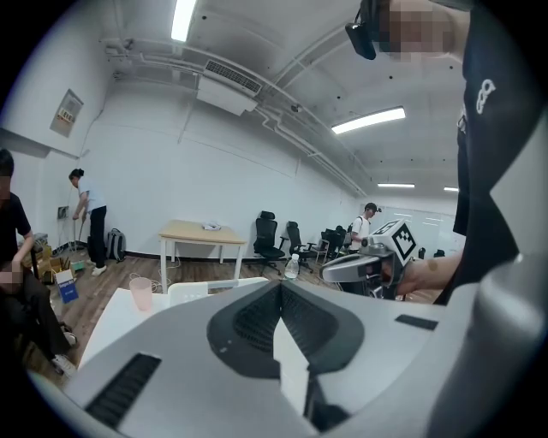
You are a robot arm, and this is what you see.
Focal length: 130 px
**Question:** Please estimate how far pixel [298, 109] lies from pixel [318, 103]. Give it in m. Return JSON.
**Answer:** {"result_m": 1.05}

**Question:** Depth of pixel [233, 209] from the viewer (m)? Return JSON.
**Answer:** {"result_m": 2.42}

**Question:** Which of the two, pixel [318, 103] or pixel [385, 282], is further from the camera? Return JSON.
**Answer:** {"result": "pixel [318, 103]"}

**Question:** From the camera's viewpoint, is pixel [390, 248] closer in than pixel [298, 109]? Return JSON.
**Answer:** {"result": true}

